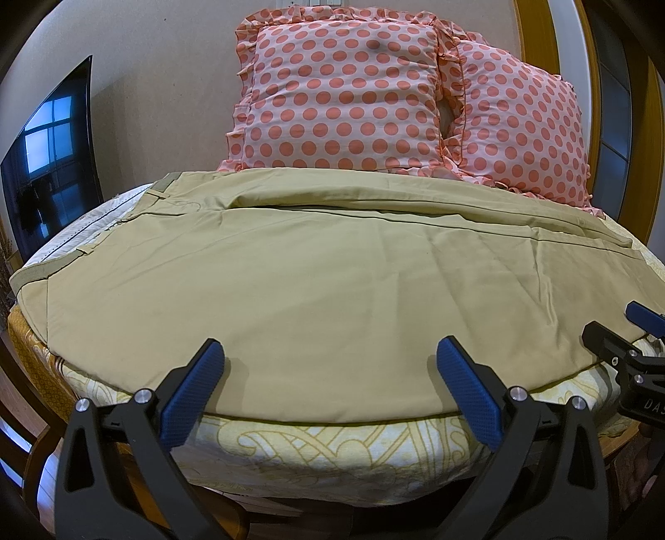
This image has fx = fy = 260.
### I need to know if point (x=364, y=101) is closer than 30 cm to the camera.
No.

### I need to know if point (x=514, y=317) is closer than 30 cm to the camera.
Yes.

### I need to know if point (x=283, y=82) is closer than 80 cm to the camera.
Yes.

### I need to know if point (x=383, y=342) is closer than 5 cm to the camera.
No.

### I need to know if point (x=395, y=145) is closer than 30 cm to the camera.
No.

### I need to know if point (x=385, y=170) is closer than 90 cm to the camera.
Yes.

